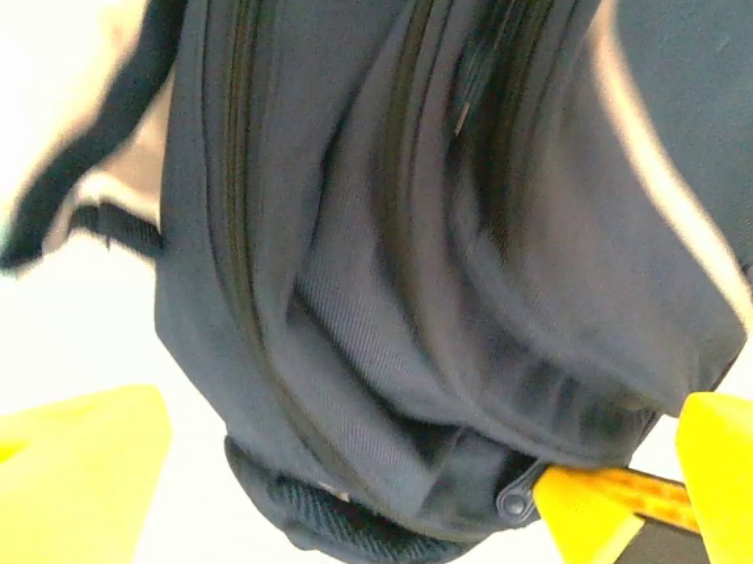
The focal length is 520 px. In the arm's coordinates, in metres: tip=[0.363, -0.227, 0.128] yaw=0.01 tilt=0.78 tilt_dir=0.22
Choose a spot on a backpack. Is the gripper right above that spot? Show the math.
Backpack: at (433, 278)
Spot straight below the gripper: (244, 324)
Error right in the picture ≈ 0.040 m
Error up in the picture ≈ 0.012 m
Picture right, in the arm's axes = (cos(yaw), sin(yaw)) = (cos(0.01), sin(0.01)) = (1.000, 0.010)
Picture up, in the arm's axes = (-sin(yaw), cos(yaw)) = (-0.010, 1.000)
Move = error right * picture right + error up * picture up = 0.040 * (1.000, 0.010) + 0.012 * (-0.010, 1.000) = (0.040, 0.012) m
Goal = tip + move = (0.363, -0.227) + (0.040, 0.012) = (0.403, -0.215) m
Length of the move = sqrt(0.040^2 + 0.012^2) = 0.042 m
Lined up (within 0.02 m)? 0.042 >= 0.02, so no
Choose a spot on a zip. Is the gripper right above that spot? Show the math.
Zip: at (234, 133)
Spot straight below the gripper: (244, 324)
Error right in the picture ≈ 0.004 m
Error up in the picture ≈ 0.052 m
Picture right, in the arm's axes = (cos(yaw), sin(yaw)) = (cos(0.01), sin(0.01)) = (1.000, 0.010)
Picture up, in the arm's axes = (-sin(yaw), cos(yaw)) = (-0.010, 1.000)
Move = error right * picture right + error up * picture up = 0.004 * (1.000, 0.010) + 0.052 * (-0.010, 1.000) = (0.003, 0.052) m
Goal = tip + move = (0.363, -0.227) + (0.003, 0.052) = (0.366, -0.175) m
Length of the move = sqrt(0.003^2 + 0.052^2) = 0.052 m
Lined up (within 0.02 m)? 0.052 >= 0.02, so no
